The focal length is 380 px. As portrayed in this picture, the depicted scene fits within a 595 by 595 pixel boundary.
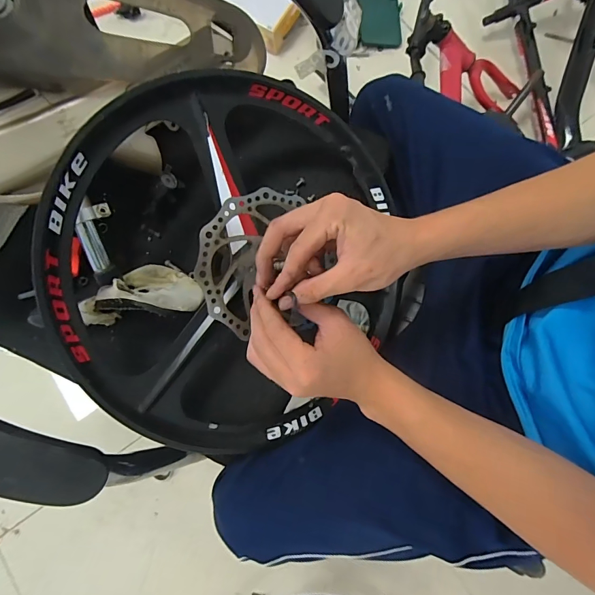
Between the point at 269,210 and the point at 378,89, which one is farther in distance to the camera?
the point at 378,89

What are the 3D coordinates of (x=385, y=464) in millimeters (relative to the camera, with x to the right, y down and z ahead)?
(92, 175, 399)

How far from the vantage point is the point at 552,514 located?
27.8cm

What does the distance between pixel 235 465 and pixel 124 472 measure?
12.5cm

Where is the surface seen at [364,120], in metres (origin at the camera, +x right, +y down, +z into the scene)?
(0.097, -0.256, 0.550)

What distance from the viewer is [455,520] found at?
1.214 feet

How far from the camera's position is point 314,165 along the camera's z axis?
1.685 feet

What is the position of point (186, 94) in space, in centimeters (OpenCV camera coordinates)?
(-11.2, -20.5, 38.4)

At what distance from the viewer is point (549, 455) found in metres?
0.307

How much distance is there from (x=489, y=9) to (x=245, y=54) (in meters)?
1.320

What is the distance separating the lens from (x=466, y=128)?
0.510 m

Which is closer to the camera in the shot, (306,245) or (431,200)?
(306,245)

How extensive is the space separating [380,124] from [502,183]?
0.604 feet

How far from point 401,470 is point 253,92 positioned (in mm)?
437

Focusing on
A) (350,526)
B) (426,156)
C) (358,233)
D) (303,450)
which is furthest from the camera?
(426,156)

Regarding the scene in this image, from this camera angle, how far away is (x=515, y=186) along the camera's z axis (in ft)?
1.063

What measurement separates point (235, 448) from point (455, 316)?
0.971 ft

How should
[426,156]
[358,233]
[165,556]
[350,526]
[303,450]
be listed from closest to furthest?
1. [358,233]
2. [350,526]
3. [303,450]
4. [426,156]
5. [165,556]

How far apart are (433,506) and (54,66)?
56.7 centimetres

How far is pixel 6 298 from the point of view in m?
0.494

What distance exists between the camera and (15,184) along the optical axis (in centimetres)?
38.9

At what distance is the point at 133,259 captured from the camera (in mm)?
503

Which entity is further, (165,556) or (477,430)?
(165,556)
